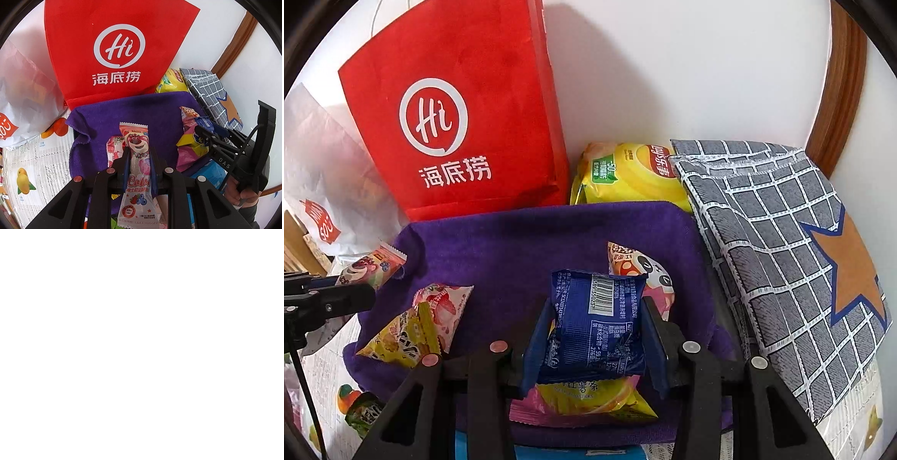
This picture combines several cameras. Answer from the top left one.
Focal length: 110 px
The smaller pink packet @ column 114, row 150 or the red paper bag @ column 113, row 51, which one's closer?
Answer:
The red paper bag.
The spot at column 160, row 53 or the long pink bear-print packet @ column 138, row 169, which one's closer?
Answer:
The long pink bear-print packet @ column 138, row 169.
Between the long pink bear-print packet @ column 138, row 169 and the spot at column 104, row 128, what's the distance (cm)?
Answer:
15.4 centimetres.
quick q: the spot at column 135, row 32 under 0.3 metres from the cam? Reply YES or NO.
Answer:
YES.
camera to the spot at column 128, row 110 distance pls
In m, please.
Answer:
0.256 metres.
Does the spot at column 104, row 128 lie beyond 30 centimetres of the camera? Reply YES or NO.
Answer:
NO.
